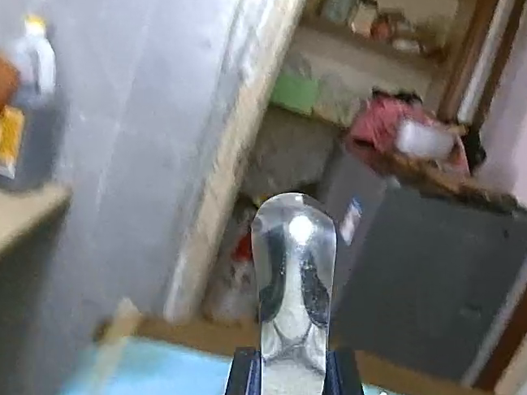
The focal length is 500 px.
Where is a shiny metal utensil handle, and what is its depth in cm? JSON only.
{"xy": [292, 235], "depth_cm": 13.6}
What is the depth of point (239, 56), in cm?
70.3
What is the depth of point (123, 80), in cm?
69.7
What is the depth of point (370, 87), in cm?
202.6
